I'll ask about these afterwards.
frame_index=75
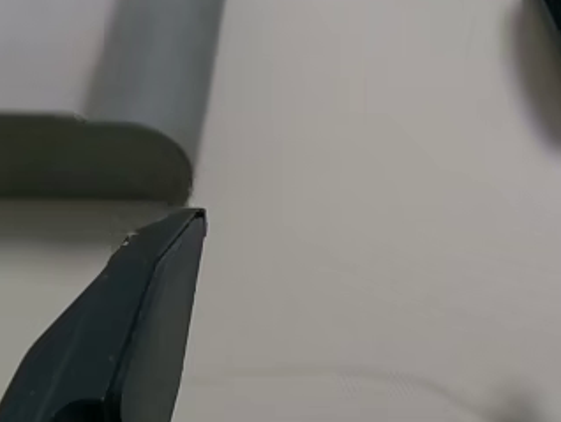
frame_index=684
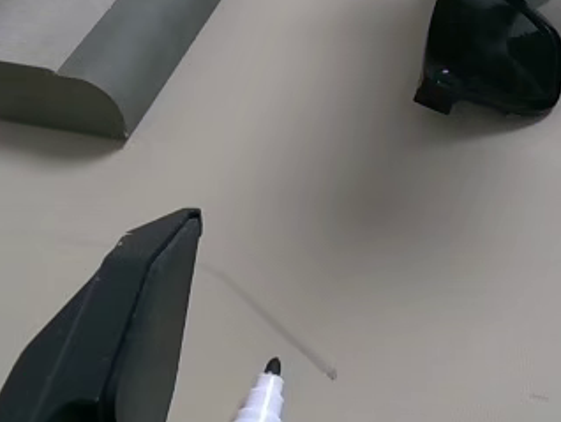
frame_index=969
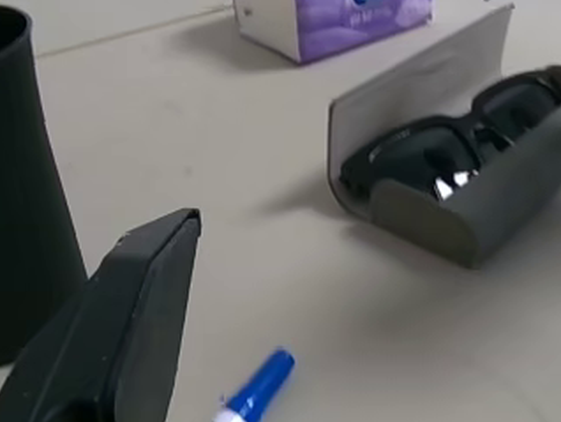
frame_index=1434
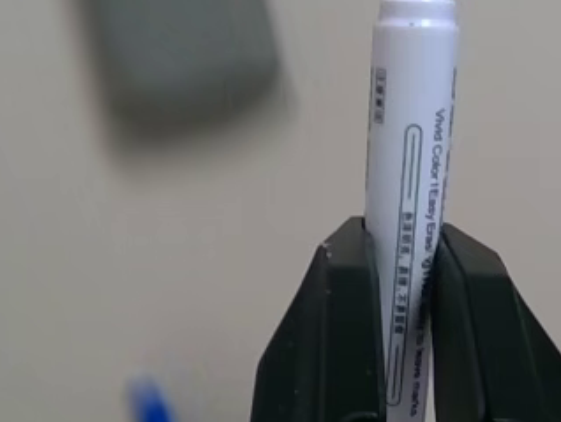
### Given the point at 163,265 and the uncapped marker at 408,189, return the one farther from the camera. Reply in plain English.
The point at 163,265 is further away.

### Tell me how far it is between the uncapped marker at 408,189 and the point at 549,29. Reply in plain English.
6.5 inches

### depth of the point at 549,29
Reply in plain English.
Roughly 9.6 inches.

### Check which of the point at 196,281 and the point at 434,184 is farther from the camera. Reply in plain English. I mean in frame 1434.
The point at 196,281, I'd say.

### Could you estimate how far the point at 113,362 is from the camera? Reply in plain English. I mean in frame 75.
3.3 inches from the camera.

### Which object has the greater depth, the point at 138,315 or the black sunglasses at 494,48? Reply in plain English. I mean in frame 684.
The black sunglasses at 494,48 sits farther back.

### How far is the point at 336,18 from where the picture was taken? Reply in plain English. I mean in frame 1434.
Approximately 9.9 inches.

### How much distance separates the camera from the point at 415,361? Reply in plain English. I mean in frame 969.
10.3 inches or so.

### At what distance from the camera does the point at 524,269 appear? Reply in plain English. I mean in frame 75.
It's roughly 6.3 inches from the lens.

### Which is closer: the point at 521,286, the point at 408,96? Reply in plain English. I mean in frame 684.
The point at 521,286 is closest.

